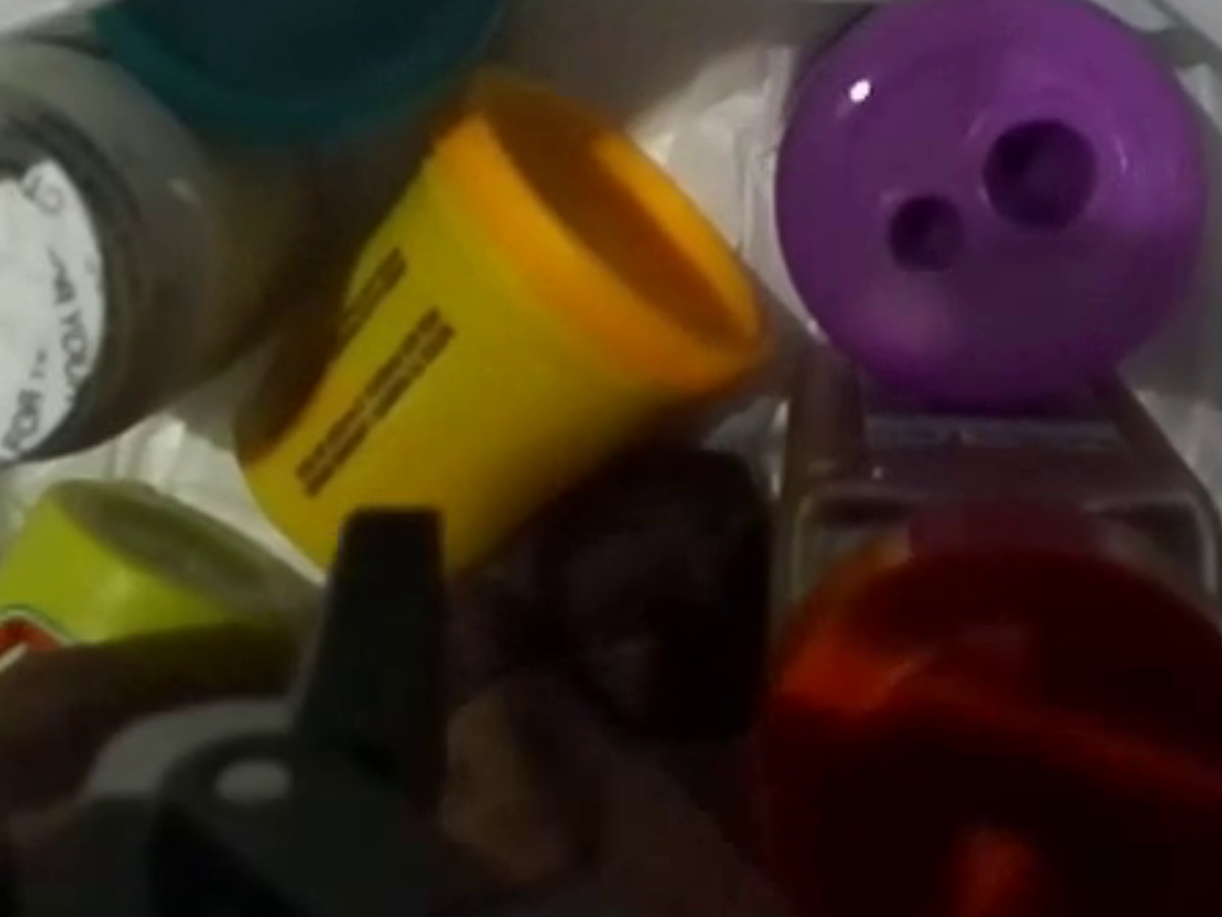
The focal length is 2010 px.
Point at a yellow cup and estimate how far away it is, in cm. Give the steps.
Pixel: (547, 303)
Opposite edges: (354, 262), (614, 451)
Size in pixels = sqrt((614 - 354)^2 + (451 - 262)^2) = 321 px
Physical size ≈ 3.8 cm
Distance = focal length * physical size / size in pixels = 2010 * 3.8 / 321 = 23.8 cm
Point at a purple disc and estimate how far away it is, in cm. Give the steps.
Pixel: (987, 174)
Opposite edges: (775, 193), (1206, 193)
Size in pixels = 1206 - 775 = 431 px
Physical size ≈ 4.5 cm
Distance = focal length * physical size / size in pixels = 2010 * 4.5 / 431 = 21.0 cm
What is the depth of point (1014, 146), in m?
0.211
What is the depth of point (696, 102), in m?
0.266
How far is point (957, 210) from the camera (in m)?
0.211
